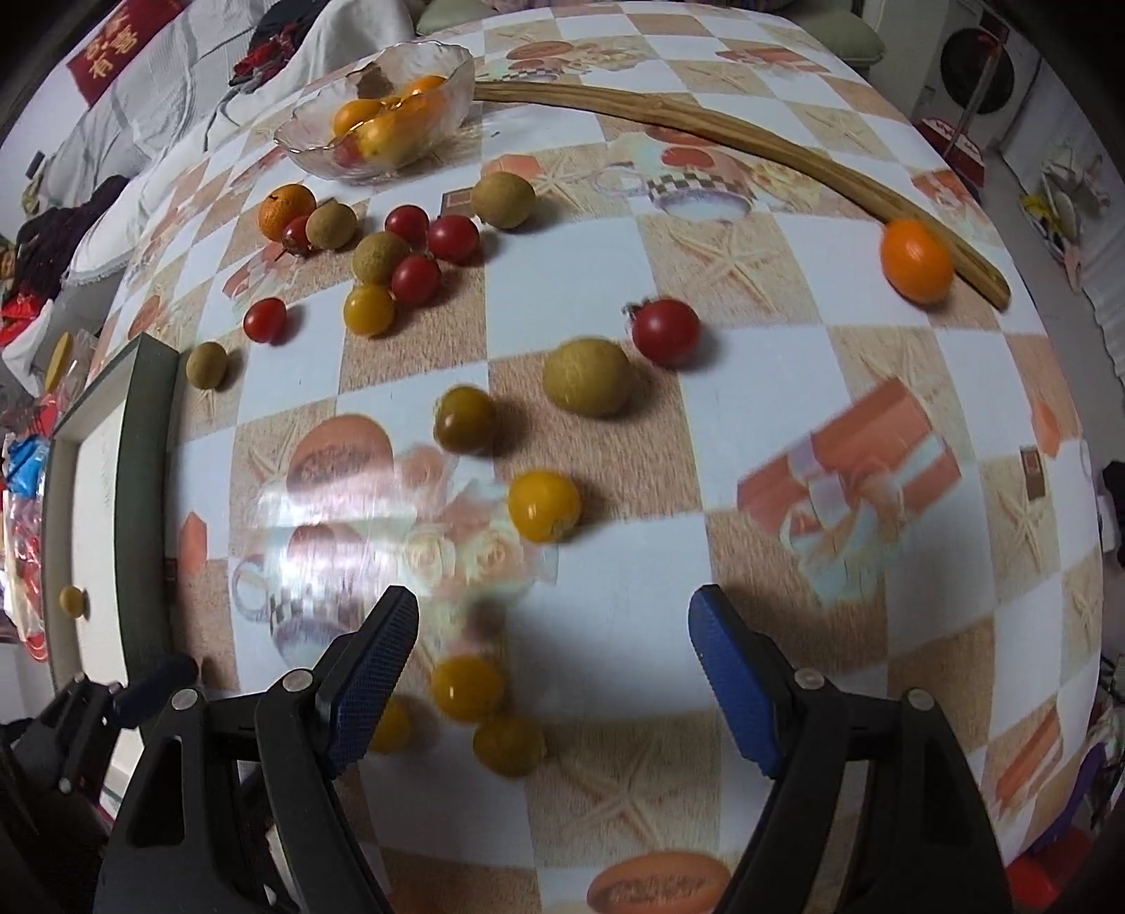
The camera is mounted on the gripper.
- If this image were a map with north pointing down, which of the yellow cherry tomato at pixel (x=545, y=503) or the orange at pixel (x=290, y=201) would lie further north?
- the yellow cherry tomato
- In a swap of the yellow cherry tomato at pixel (x=545, y=503) and the orange at pixel (x=290, y=201), is the yellow cherry tomato at pixel (x=545, y=503)'s trip across the image toward the left or right?
- left
- If the yellow cherry tomato at pixel (x=545, y=503) and the orange at pixel (x=290, y=201) swapped places, on which side of the orange at pixel (x=290, y=201) would the yellow cherry tomato at pixel (x=545, y=503) then be in the image, right or left?
- left
